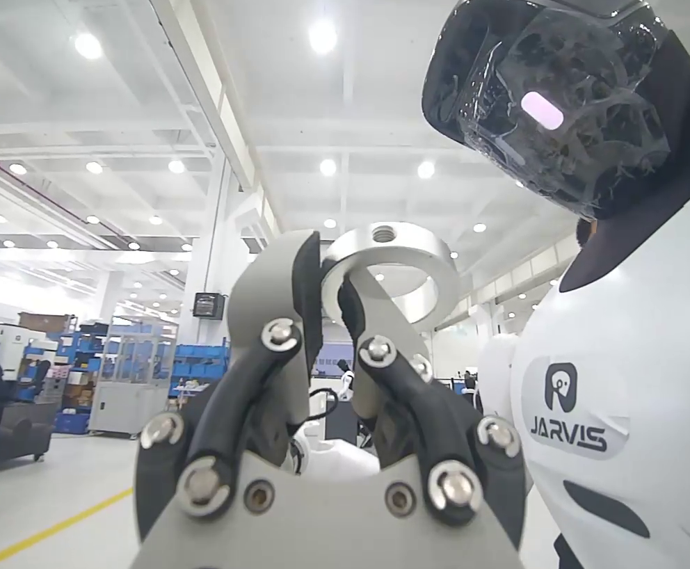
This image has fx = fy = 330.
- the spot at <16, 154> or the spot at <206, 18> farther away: spot at <16, 154>
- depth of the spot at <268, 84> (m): 4.50
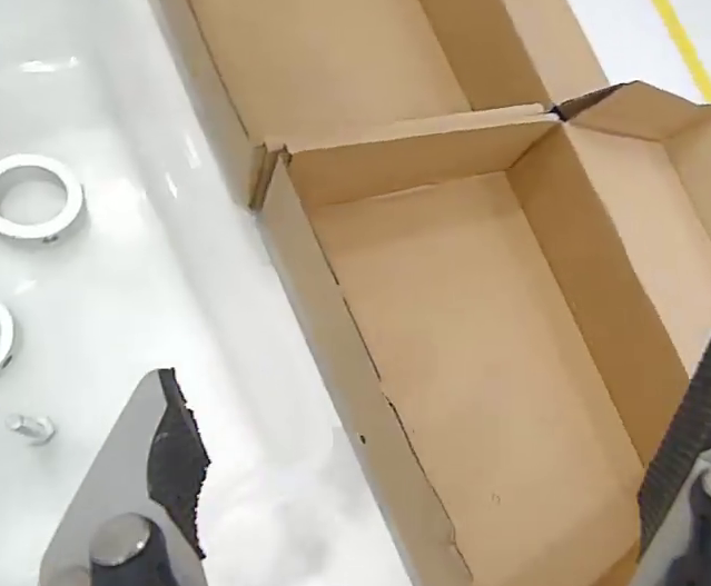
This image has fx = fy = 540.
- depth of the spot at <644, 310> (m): 0.35
